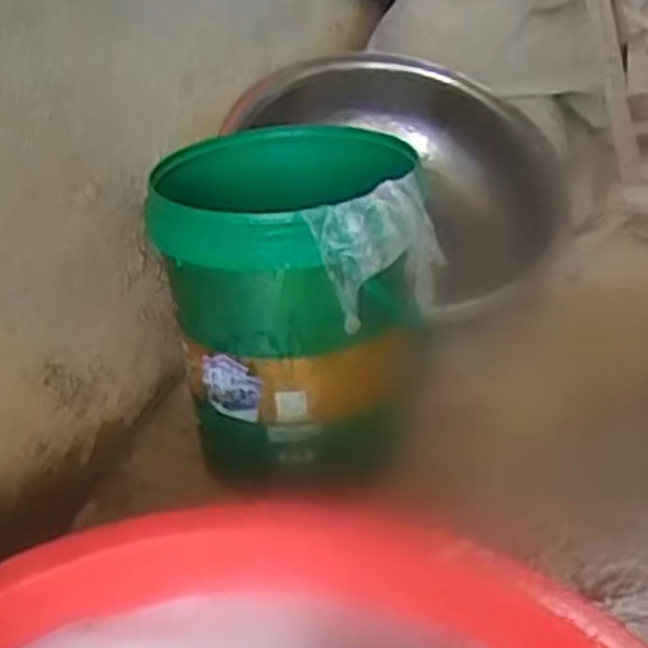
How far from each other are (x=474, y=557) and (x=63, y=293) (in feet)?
1.733

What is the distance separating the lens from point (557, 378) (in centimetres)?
124.2

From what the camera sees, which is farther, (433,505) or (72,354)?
(433,505)

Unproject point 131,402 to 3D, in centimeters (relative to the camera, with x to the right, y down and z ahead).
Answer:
(-23.8, 9.7, 112.2)

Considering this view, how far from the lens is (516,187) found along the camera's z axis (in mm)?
1616

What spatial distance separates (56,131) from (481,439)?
2.001 feet

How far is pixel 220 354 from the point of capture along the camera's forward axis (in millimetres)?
965

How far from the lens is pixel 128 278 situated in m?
1.120

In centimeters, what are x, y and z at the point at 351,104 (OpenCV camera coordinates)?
(4.5, -36.6, 150.6)

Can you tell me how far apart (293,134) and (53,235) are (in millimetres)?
311

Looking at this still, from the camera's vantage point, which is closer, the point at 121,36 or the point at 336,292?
the point at 336,292

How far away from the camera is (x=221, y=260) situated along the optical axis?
2.876 feet

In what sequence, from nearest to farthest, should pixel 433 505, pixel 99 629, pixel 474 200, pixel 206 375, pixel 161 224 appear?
pixel 99 629
pixel 161 224
pixel 206 375
pixel 433 505
pixel 474 200

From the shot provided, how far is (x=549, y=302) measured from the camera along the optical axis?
1.420m

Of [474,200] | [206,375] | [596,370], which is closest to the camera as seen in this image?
[206,375]

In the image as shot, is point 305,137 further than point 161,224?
Yes

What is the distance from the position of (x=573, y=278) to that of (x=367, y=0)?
2.216 ft

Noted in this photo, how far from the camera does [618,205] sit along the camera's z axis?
1725 millimetres

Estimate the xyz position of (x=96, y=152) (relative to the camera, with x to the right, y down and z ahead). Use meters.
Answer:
(-0.257, -0.194, 1.015)

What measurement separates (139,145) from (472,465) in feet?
1.840

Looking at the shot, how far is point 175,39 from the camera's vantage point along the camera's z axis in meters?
1.179

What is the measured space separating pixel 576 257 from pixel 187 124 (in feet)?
2.446

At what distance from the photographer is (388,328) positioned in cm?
94.9
